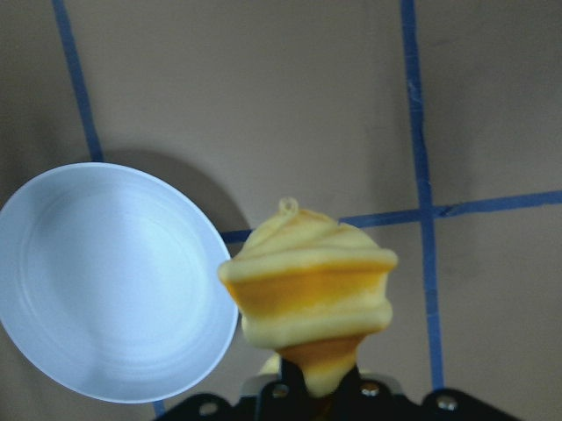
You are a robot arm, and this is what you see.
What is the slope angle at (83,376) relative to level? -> about 49 degrees
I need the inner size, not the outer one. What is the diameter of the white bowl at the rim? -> about 193 mm
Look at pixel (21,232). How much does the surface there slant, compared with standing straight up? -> about 43 degrees
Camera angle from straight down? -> about 15 degrees
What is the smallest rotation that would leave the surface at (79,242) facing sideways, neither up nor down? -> about 89 degrees
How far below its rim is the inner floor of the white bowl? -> about 27 mm
